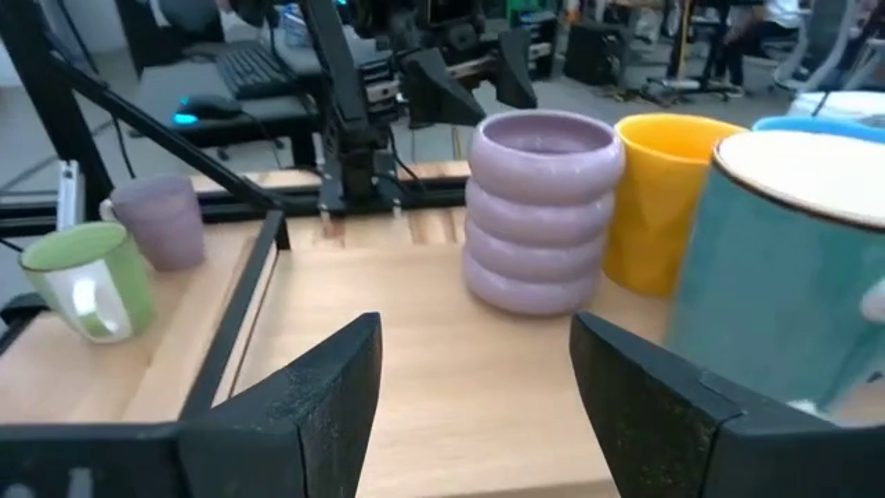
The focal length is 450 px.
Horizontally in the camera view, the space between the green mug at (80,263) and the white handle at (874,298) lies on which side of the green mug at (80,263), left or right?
right
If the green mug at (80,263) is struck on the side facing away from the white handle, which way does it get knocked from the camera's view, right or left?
right
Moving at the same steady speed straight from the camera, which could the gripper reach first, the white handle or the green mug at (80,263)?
the white handle
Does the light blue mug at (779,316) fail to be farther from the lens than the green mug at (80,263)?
yes
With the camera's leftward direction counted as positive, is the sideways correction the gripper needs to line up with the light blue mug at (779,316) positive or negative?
negative
